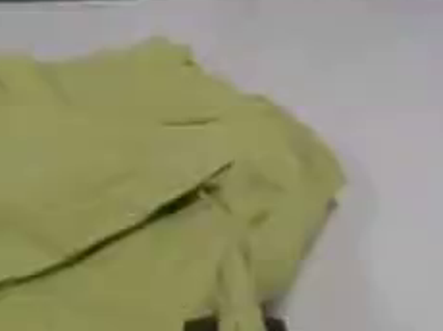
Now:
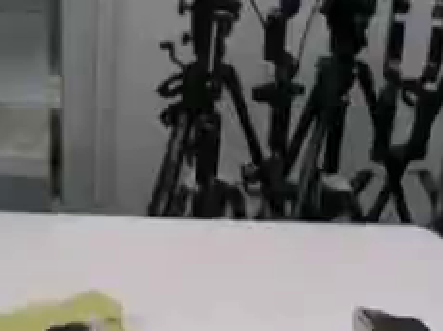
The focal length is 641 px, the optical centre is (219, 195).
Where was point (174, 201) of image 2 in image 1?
hidden
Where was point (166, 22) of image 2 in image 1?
out of view
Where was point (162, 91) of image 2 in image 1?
out of view
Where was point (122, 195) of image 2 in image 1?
hidden
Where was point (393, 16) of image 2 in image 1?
out of view
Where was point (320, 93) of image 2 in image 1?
out of view
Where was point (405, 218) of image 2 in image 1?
out of view
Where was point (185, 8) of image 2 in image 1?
out of view
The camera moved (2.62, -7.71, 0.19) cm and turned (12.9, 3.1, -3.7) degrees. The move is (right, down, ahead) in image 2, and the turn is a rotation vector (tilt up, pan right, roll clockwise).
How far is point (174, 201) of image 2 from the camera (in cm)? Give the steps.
Same point in image 1: hidden, so can't triangulate
Estimated depth: about 119.4 cm
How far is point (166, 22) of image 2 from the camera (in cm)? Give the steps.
Same point in image 1: out of view, so can't triangulate
Estimated depth: about 156.9 cm
